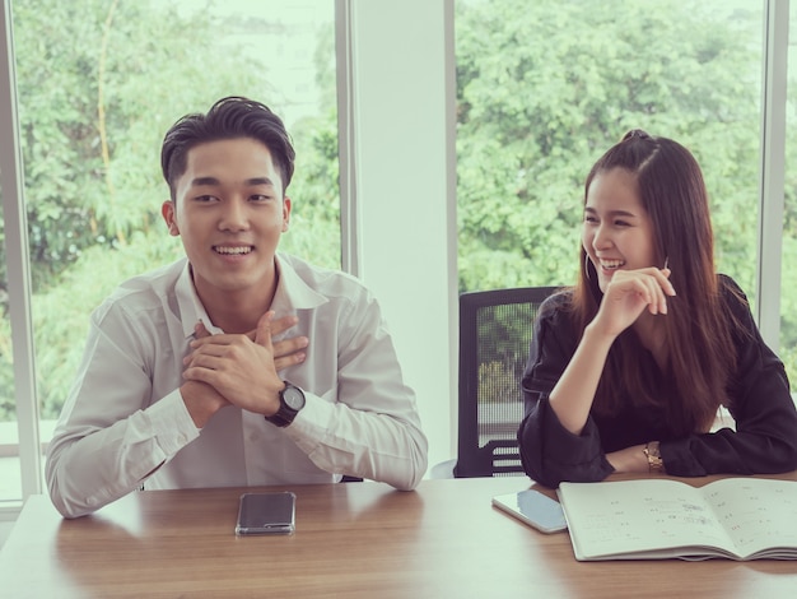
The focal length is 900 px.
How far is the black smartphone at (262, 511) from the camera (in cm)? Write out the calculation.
Edges: (238, 513), (295, 513)
True size across the view ~ 9.3 cm
Apparent size = 295 - 238 = 57 px
Depth = focal length * true size / apparent size = 900 * 9.3 / 57 = 146.8 cm
